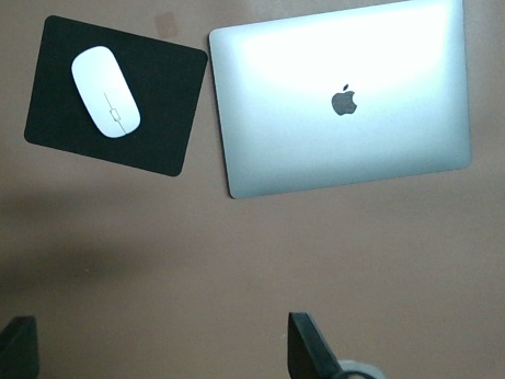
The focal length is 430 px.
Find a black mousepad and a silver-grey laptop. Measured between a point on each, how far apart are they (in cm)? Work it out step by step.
Black mousepad: at (162, 71), depth ≈ 52.6 cm
Silver-grey laptop: at (343, 98), depth ≈ 51.7 cm
Difference in the image plane ≈ 22.4 cm
Depth difference = 52.6 - 51.7 = 0.9 cm
Distance = sqrt(difference in the image plane^2 + depth difference^2) = sqrt(22.4^2 + 0.9^2) = 22.4 cm
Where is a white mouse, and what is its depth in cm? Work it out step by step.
Location: (96, 73)
Edge pixels: (86, 51), (124, 135)
Span in the image = sqrt((124 - 86)^2 + (135 - 51)^2) = 92 px
True span ≈ 11.0 cm
Distance = focal length * true span / span in the image = 430 * 11.0 / 92 = 51.4 cm
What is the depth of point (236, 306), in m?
0.568
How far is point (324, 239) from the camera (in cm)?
55.1
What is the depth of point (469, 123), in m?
0.520
